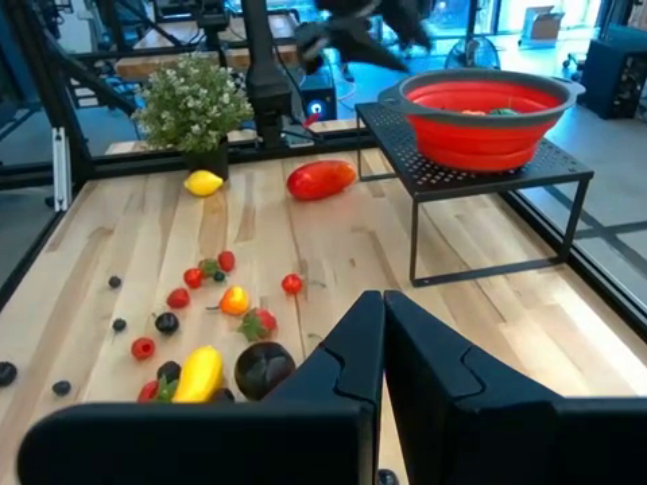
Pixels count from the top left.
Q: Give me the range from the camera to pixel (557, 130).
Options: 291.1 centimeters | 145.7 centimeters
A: 291.1 centimeters
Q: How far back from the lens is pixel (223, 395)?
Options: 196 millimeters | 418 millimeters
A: 418 millimeters
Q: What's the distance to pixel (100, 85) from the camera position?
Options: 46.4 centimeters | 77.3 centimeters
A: 77.3 centimeters
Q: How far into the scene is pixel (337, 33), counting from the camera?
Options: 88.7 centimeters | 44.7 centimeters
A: 44.7 centimeters
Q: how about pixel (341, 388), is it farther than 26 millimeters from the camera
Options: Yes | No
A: Yes
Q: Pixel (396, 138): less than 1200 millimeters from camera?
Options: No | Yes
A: Yes
